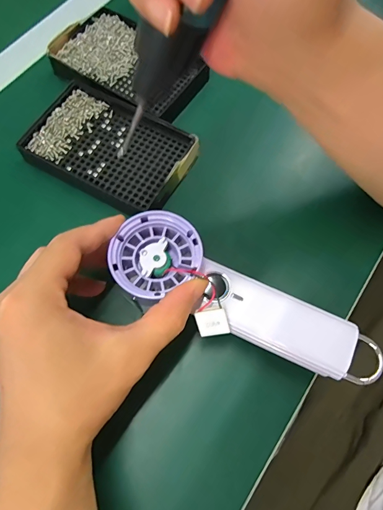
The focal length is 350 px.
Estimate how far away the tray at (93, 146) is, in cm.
31.5
